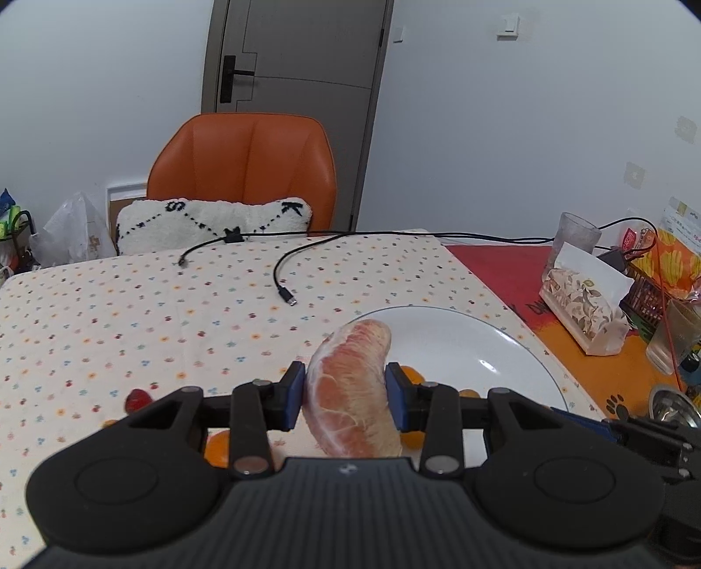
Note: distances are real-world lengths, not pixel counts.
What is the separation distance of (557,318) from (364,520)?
1.523 ft

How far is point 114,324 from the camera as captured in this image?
26.8 centimetres

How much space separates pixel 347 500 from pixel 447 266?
0.45 metres

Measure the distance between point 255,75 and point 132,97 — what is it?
0.59 meters

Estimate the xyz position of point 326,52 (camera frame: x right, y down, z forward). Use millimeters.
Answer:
(-103, -1174, 1277)

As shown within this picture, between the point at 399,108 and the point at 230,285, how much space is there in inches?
53.90

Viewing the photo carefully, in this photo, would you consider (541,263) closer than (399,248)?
No

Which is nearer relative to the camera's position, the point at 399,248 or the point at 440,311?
the point at 440,311

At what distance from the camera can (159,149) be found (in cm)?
125.2

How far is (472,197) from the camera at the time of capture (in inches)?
41.41

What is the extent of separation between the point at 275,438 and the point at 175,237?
57.7 centimetres

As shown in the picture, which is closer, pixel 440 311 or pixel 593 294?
pixel 440 311

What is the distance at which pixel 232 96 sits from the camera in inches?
49.16

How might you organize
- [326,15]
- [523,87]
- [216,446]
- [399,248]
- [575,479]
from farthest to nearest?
[326,15] > [523,87] > [399,248] > [216,446] > [575,479]

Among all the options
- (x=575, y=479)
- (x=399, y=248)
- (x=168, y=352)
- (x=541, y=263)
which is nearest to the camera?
(x=575, y=479)

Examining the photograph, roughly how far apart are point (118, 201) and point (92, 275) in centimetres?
123.0

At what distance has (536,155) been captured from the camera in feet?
2.55

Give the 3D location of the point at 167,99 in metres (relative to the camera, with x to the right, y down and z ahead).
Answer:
(-0.825, -0.884, 1.133)

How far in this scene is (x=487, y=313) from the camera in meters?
0.38

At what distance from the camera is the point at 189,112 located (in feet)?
3.99

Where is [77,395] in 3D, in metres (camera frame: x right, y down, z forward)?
(-0.225, 0.086, 0.191)

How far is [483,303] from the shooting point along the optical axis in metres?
0.40

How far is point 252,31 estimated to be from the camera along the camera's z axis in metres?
1.08
